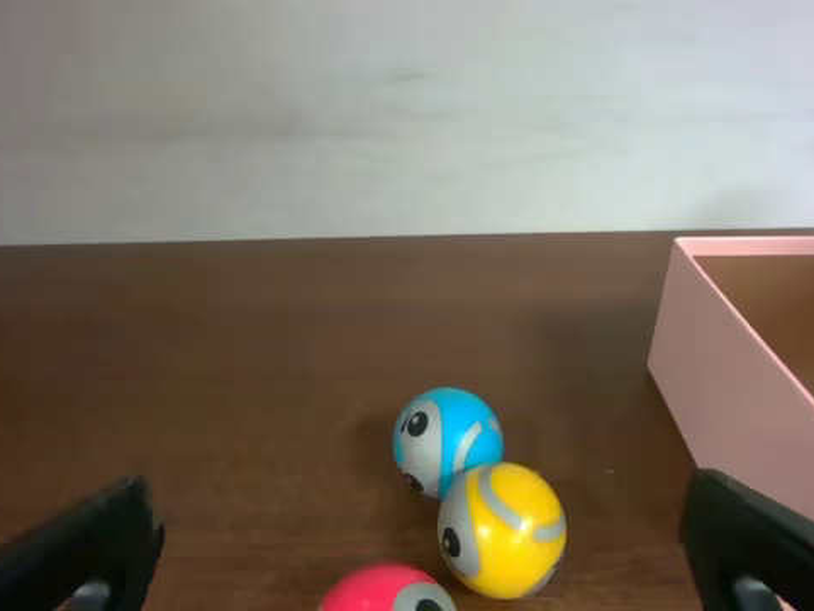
- For a loop over y counting down from height-1 in top-left-origin pixel coordinates, which is reached first, the red ball at (384, 586) or the blue ball at (448, 435)?
= the red ball
- If pixel rows were numbered from the bottom of the photo upward, which of the red ball at (384, 586) or the blue ball at (448, 435) would sit on a lower-numbered row?
= the red ball
